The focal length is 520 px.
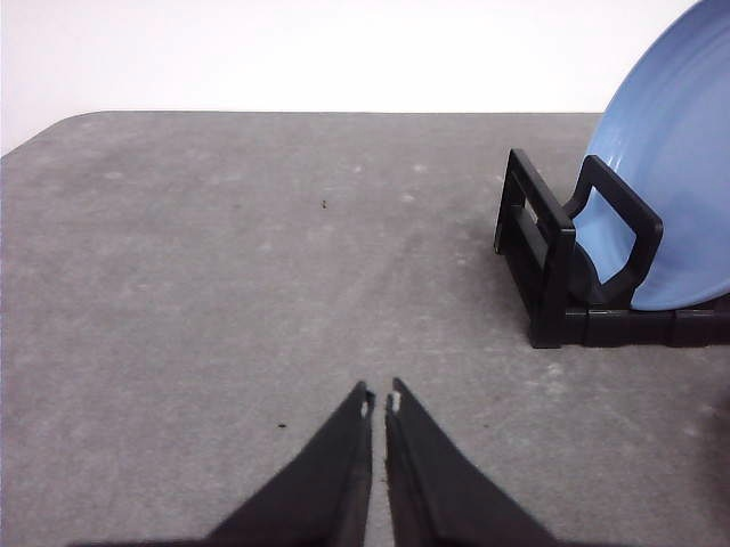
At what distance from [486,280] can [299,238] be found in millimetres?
151

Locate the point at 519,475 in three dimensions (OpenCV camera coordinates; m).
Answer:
(0.063, 0.092, 0.235)

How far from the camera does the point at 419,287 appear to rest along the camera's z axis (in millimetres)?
357

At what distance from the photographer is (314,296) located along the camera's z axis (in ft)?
1.140

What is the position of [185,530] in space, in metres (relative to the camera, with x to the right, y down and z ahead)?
(-0.079, 0.105, 0.211)

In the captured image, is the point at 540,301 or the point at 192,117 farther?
the point at 192,117

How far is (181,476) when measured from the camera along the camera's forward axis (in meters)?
0.232

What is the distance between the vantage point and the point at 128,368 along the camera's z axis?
0.947 ft

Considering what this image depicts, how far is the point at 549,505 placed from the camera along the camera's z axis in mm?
223

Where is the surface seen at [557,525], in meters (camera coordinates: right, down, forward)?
(0.073, 0.104, 0.215)

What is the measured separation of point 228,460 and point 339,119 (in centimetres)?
52.0

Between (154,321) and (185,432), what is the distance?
96mm

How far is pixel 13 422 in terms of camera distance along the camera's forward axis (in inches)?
10.09

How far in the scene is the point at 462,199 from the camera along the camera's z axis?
1.563ft

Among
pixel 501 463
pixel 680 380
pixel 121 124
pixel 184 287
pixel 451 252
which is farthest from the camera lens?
pixel 121 124

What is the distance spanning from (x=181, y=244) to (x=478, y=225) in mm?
239

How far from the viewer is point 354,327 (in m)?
0.321

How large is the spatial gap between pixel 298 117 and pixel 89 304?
414 millimetres

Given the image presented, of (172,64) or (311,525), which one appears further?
(172,64)

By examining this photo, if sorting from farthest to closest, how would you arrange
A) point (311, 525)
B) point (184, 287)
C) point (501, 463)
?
point (184, 287) → point (501, 463) → point (311, 525)

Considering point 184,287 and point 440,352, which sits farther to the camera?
point 184,287

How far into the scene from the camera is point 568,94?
68.4cm

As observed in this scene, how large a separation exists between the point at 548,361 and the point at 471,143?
0.367 meters
